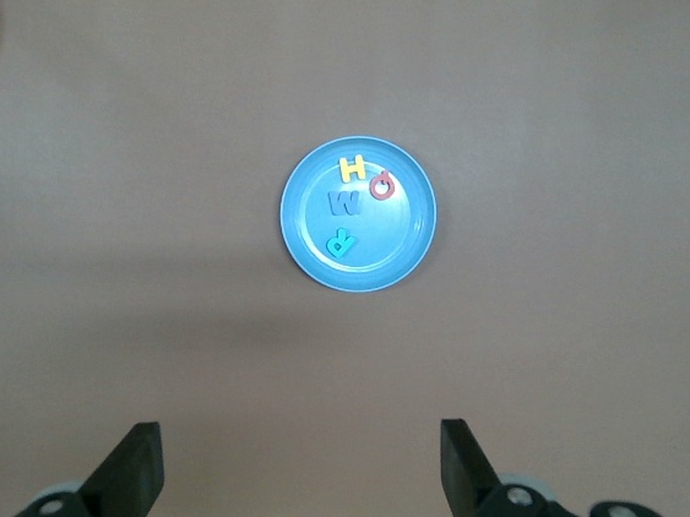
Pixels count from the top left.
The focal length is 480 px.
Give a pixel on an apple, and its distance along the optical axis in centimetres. not visible
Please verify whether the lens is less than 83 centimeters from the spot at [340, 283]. yes
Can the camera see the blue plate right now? yes
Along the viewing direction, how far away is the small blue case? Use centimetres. not in view
